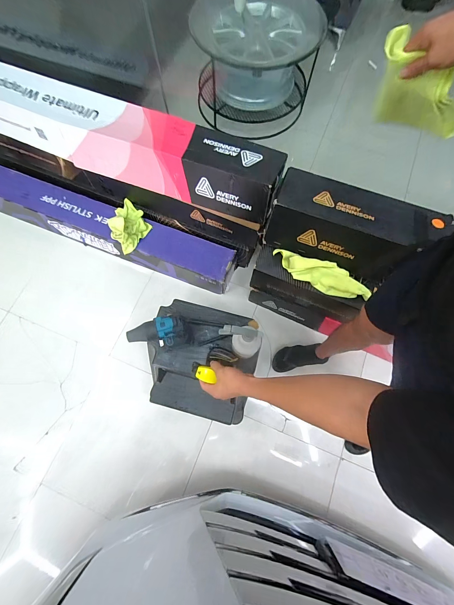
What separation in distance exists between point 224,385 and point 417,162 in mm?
1800

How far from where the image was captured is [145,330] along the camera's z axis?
66.7 centimetres

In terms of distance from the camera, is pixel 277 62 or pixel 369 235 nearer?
pixel 369 235

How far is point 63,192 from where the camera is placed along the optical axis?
135.7 centimetres

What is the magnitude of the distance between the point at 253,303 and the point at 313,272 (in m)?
0.453

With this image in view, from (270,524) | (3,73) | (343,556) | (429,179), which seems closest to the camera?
(343,556)

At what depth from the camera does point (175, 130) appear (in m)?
0.931

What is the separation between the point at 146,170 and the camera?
98.9cm

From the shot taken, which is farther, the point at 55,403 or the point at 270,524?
the point at 55,403

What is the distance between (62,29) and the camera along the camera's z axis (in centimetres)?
113.4

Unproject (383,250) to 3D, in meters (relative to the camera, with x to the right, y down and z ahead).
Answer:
(0.528, -0.174, 0.855)

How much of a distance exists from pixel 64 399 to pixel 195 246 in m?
0.985

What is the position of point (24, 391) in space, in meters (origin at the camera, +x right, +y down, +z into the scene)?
(-1.009, 0.445, 1.263)

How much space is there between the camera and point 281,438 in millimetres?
1195

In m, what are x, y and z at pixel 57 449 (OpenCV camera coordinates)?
(-0.790, 0.683, 1.182)

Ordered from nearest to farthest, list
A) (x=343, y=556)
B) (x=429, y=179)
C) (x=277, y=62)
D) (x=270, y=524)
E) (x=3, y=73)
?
(x=343, y=556) → (x=270, y=524) → (x=3, y=73) → (x=277, y=62) → (x=429, y=179)

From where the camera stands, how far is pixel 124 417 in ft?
4.039

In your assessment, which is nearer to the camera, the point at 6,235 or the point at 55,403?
the point at 55,403

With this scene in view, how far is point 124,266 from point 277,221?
104.6cm

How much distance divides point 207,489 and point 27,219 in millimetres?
1703

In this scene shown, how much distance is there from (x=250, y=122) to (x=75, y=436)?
2.029 meters

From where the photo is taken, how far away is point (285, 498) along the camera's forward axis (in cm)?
111.4

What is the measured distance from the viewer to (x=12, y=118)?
106.2cm
